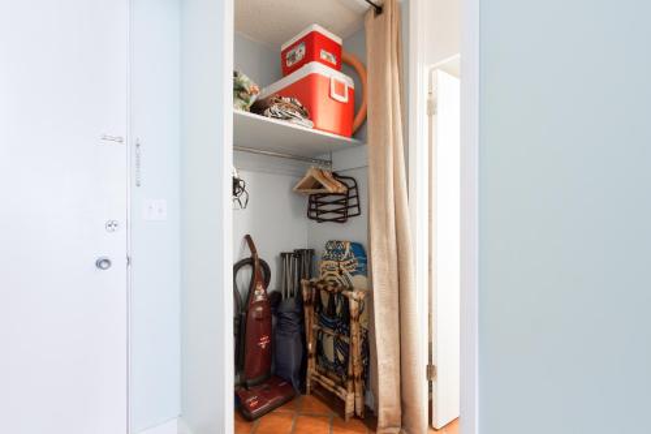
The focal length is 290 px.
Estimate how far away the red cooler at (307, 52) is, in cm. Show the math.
Endpoints: (280, 50), (342, 50)
True span ≈ 35.5 cm
Span in pixels = 342 − 280 = 62 px
Distance from the camera = focal length × true span ÷ span in pixels = 290 × 35.5 ÷ 62 = 166.0 cm
